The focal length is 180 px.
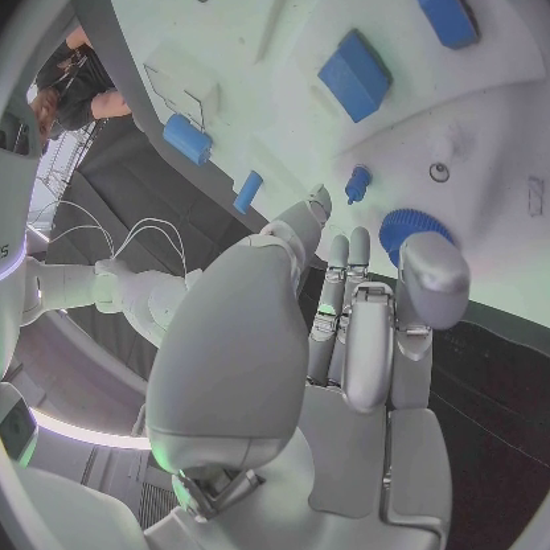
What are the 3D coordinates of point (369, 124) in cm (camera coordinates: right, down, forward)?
(4.5, -6.0, 6.8)

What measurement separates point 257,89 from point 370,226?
138 millimetres

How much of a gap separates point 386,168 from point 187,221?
127.3 cm

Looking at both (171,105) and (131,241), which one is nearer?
(171,105)

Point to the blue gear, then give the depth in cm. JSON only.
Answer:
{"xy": [398, 225], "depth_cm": 10.9}

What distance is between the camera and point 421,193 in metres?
0.083

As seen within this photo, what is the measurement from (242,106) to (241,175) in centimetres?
12.1

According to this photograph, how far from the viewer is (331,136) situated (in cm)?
9.4

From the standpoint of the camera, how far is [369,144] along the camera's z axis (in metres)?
0.085

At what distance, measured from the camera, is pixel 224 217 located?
120.1 cm

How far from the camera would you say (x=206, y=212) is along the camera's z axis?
1.168m

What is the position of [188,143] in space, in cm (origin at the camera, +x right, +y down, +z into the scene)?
(-11.1, -13.2, 19.0)

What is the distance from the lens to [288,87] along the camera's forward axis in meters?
0.081

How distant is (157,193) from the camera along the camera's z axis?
1045mm

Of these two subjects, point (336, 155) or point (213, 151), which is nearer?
point (336, 155)

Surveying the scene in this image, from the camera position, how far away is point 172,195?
107.8 centimetres

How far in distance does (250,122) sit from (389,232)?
13.6cm

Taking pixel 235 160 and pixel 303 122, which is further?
pixel 235 160
